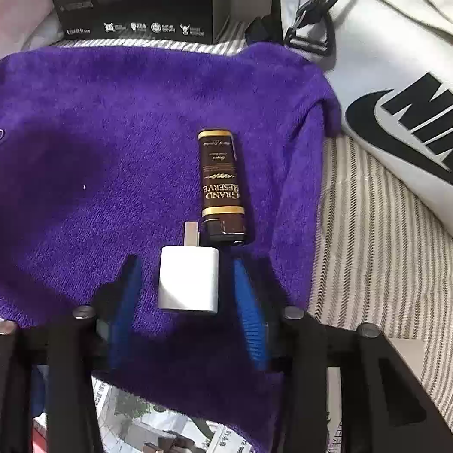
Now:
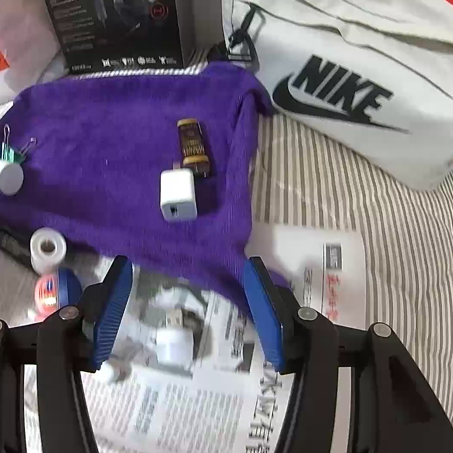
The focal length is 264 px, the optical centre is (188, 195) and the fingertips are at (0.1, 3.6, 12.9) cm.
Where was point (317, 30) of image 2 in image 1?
[434, 36]
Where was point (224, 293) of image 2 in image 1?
[240, 432]
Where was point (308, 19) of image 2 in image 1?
[421, 14]
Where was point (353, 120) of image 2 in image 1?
[452, 181]
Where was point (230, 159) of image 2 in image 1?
[280, 221]
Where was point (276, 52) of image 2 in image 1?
[370, 51]
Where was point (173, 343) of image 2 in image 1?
out of view
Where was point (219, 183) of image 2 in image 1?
[256, 255]
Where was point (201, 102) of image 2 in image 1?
[237, 102]
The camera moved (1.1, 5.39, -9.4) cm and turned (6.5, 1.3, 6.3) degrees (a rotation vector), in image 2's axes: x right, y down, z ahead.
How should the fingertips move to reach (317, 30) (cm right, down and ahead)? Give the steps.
Match in image 1: (434, 36)
Lens distortion: too large to triangulate
Depth ≈ 18.5 cm
Right of the camera ≈ 11.7 cm
Down from the camera ≈ -14.9 cm
Offset = (right, down, depth) - fingertips = (11.7, -14.9, 18.5) - (0.1, 3.6, 12.9) = (11.6, -18.5, 5.6) cm
Between the fingers? no
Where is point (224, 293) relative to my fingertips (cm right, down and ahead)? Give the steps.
Match in image 1: (240, 432)
Lens distortion: too large to triangulate
Depth ≈ 16.7 cm
Right of the camera ≈ 2.4 cm
Down from the camera ≈ 6.6 cm
Offset = (right, down, depth) - fingertips = (2.4, 6.6, 16.7) - (0.1, 3.6, 12.9) = (2.3, 3.0, 3.8) cm
Between the fingers? no
